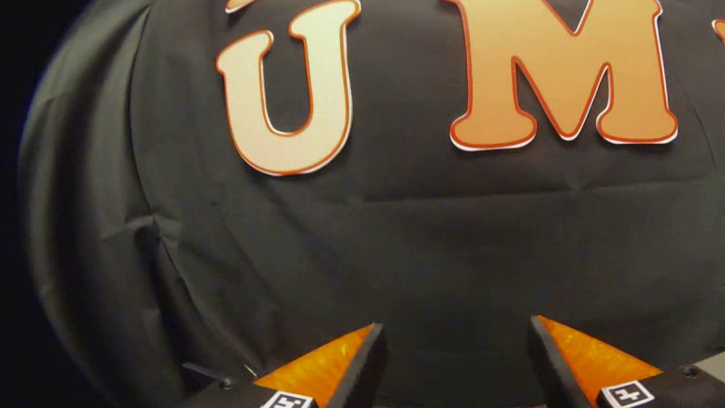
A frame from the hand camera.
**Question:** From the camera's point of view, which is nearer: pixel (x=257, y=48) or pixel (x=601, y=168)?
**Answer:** Pixel (x=601, y=168).

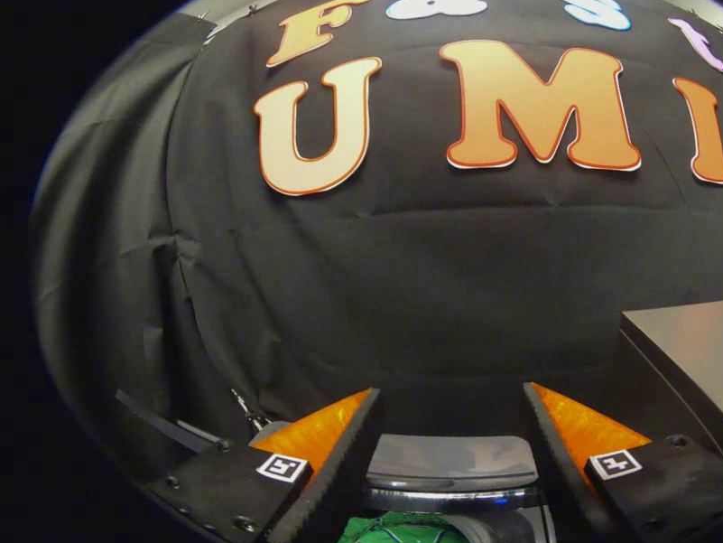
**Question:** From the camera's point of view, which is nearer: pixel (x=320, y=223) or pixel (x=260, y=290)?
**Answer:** Pixel (x=320, y=223).

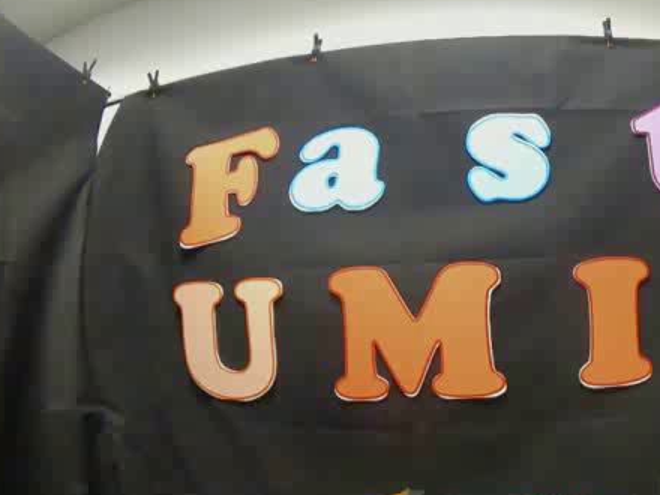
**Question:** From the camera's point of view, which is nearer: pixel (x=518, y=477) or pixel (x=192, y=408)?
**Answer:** Pixel (x=518, y=477).

